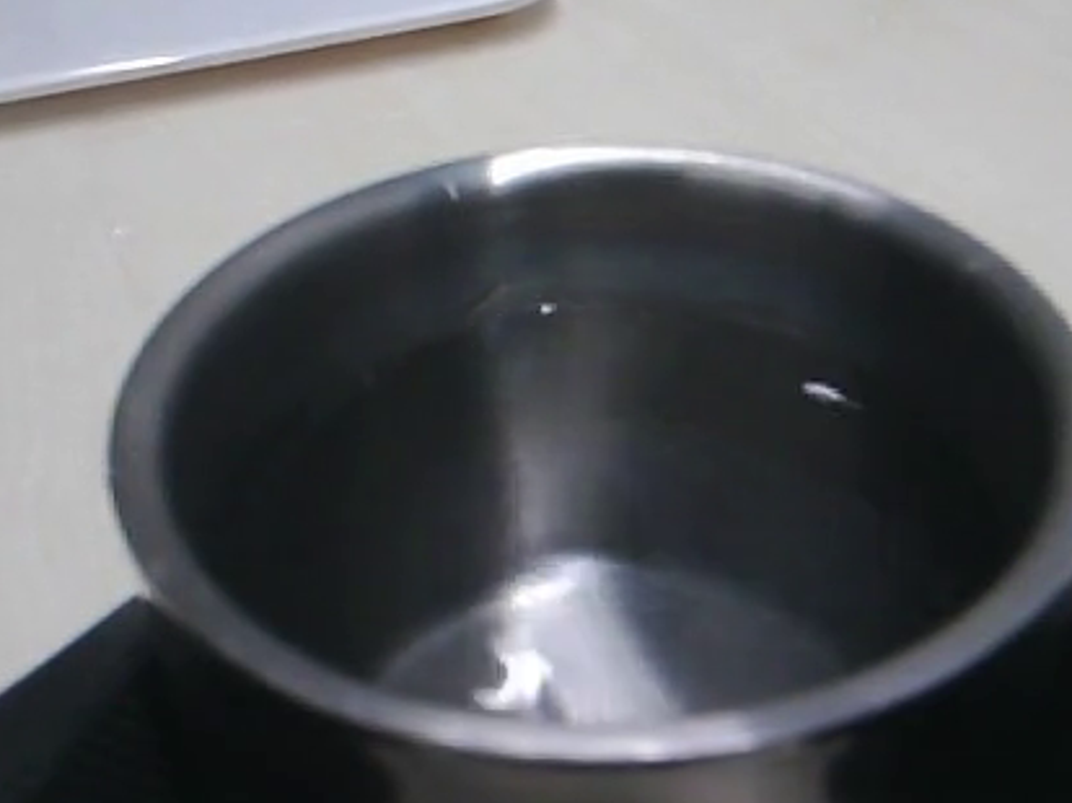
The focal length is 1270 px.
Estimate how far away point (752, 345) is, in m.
0.137
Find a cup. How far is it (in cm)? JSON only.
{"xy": [604, 514], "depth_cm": 14.9}
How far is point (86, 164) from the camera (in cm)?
30.4
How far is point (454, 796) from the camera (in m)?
0.076
